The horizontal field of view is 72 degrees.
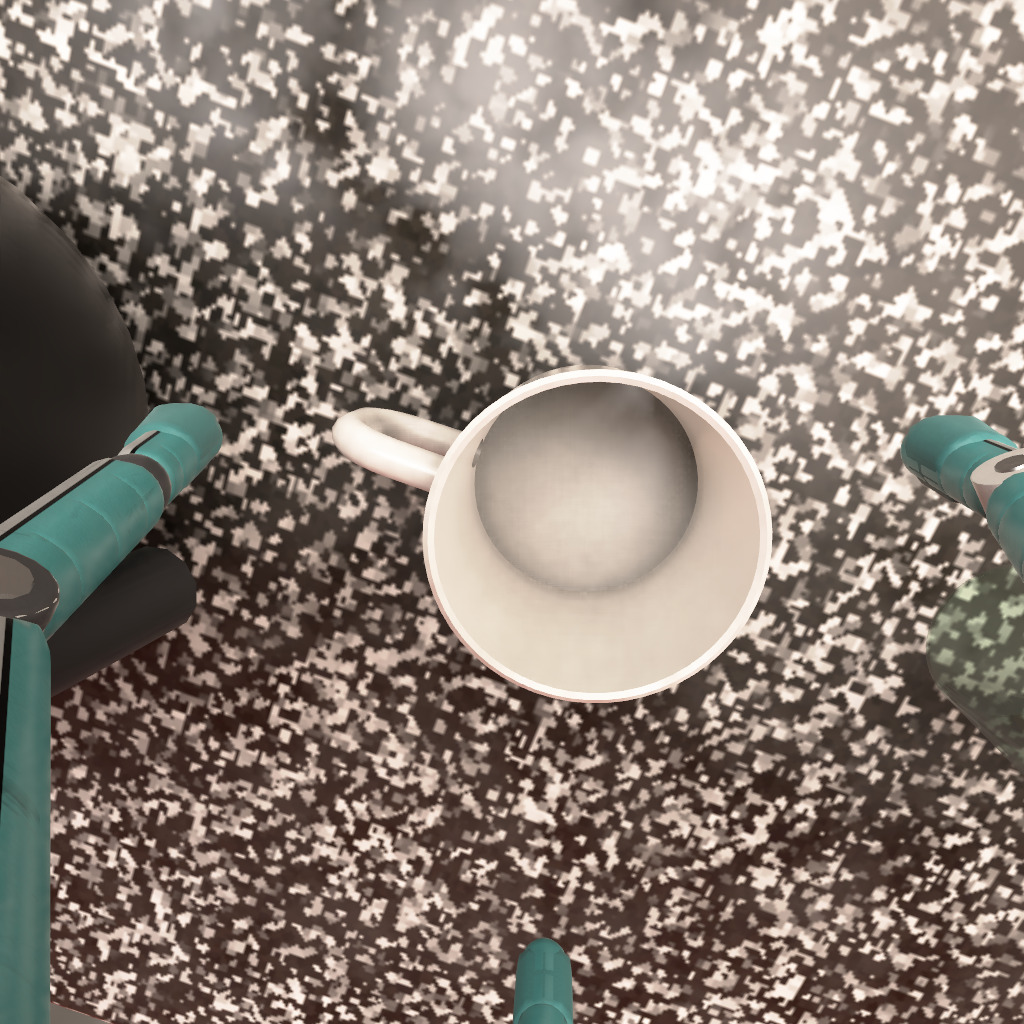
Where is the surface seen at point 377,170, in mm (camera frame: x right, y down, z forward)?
(-46, -116, 240)

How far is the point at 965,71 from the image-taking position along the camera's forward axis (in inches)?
8.72

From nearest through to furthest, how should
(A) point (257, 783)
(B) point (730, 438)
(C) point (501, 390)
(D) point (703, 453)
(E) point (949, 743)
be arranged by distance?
(B) point (730, 438) → (D) point (703, 453) → (C) point (501, 390) → (E) point (949, 743) → (A) point (257, 783)

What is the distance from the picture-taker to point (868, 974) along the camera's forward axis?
305 mm

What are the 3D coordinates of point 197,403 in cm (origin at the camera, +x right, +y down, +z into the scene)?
(-11.7, -4.0, 26.4)

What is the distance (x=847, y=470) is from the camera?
25.4 centimetres

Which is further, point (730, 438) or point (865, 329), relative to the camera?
point (865, 329)

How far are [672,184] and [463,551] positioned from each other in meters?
0.14

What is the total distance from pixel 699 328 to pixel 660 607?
0.319 feet

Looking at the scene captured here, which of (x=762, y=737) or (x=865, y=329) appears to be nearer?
(x=865, y=329)

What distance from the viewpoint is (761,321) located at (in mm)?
243

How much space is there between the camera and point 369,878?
1.017ft

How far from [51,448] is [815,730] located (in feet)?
0.92

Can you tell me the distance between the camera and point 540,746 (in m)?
0.29

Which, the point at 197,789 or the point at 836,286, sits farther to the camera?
the point at 197,789

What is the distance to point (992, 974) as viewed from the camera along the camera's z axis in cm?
30.1

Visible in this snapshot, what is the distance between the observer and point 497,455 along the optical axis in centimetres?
25.5

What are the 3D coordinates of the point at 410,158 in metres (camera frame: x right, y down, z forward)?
(-0.034, -0.119, 0.238)

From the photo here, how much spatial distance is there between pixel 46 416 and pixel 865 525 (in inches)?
10.43

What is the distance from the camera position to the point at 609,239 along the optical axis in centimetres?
24.0

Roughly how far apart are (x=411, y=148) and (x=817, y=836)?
0.30m

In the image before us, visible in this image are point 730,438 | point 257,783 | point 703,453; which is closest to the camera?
point 730,438

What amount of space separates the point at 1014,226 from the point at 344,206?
0.22 metres
